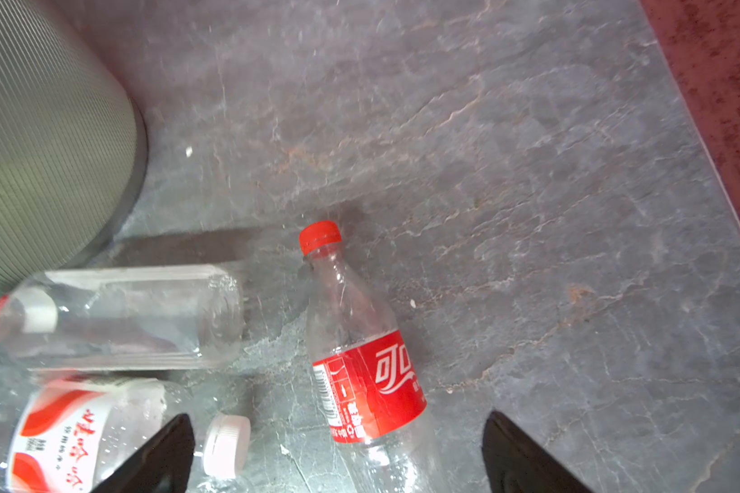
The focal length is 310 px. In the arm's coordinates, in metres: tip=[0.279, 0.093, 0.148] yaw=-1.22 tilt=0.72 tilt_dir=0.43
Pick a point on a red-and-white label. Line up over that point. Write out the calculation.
Red-and-white label: pixel (371, 392)
Going straight down, the gripper lands at: (341, 390)
Gap right in the picture ≈ 0.017 m
Gap up in the picture ≈ -0.001 m
Picture right, in the arm's axes = (cos(yaw), sin(yaw)) = (cos(-1.22), sin(-1.22)) = (0.344, -0.939)
Picture up, in the arm's axes = (-sin(yaw), cos(yaw)) = (0.939, 0.344)
Move = gap right × picture right + gap up × picture up = 0.017 × (0.344, -0.939) + (-0.001) × (0.939, 0.344) = (0.005, -0.016) m
Target = tip + move = (0.279, 0.093) + (0.005, -0.016) = (0.284, 0.077) m
Length of the move = √(0.005² + (-0.016)²) = 0.017 m
Lined up already (within 0.02 m)? 0.017 < 0.02, so yes
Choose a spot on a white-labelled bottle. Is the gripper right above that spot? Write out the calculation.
White-labelled bottle: pixel (121, 317)
Going straight down, the gripper lands at: (341, 390)
Gap right in the picture ≈ -0.133 m
Gap up in the picture ≈ 0.040 m
Picture right, in the arm's axes = (cos(yaw), sin(yaw)) = (cos(-1.22), sin(-1.22)) = (0.344, -0.939)
Picture up, in the arm's axes = (-sin(yaw), cos(yaw)) = (0.939, 0.344)
Move = gap right × picture right + gap up × picture up = -0.133 × (0.344, -0.939) + 0.040 × (0.939, 0.344) = (-0.008, 0.139) m
Target = tip + move = (0.279, 0.093) + (-0.008, 0.139) = (0.271, 0.232) m
Length of the move = √((-0.008)² + 0.139²) = 0.139 m
Lined up (within 0.02 m)? 0.139 ≥ 0.02, so no
